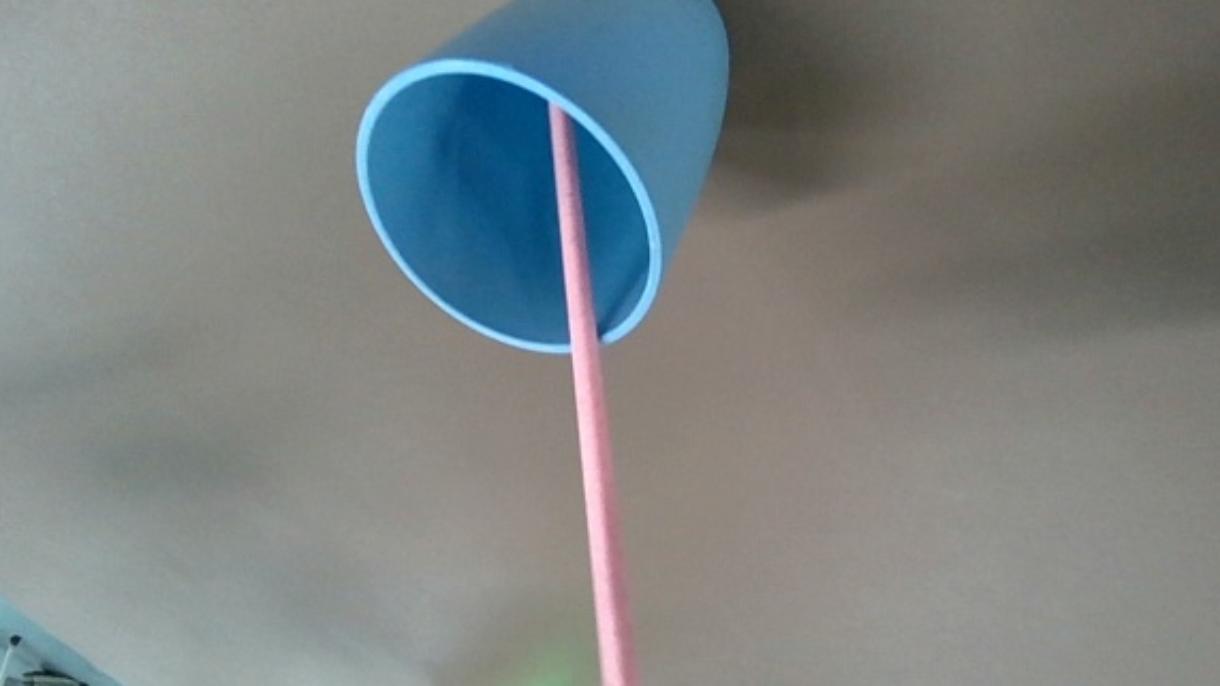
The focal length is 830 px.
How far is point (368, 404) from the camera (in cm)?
45.4
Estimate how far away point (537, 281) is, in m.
0.231
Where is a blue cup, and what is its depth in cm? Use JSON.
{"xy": [618, 41], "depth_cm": 18.7}
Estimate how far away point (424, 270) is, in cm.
21.3
